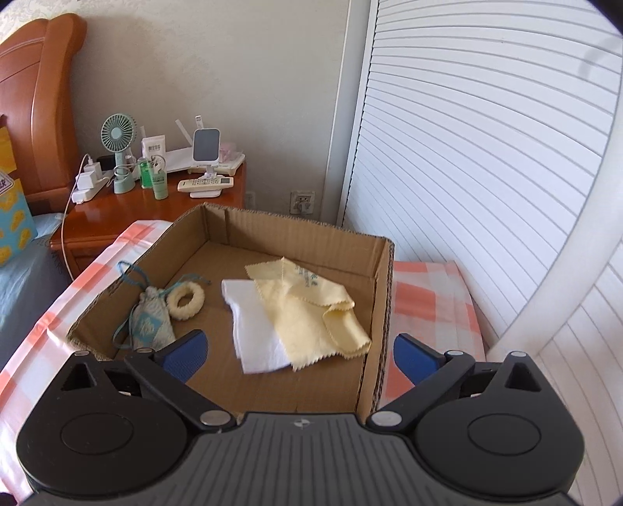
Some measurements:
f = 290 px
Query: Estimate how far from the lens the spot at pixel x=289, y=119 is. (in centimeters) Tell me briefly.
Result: About 81.4 cm.
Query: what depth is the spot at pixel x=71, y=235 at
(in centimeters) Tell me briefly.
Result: About 50.2 cm.
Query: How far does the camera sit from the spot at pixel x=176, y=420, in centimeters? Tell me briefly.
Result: It's about 5.2 cm away.
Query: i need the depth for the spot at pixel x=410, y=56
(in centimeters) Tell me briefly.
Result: About 46.3 cm.
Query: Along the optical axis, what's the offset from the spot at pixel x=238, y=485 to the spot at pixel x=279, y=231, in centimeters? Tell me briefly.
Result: It's 32.9 cm farther away.
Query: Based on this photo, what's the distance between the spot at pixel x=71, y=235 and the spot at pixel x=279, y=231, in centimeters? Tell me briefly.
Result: 51.2 cm
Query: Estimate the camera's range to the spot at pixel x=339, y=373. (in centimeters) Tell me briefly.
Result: The spot at pixel x=339, y=373 sits about 25.6 cm away.
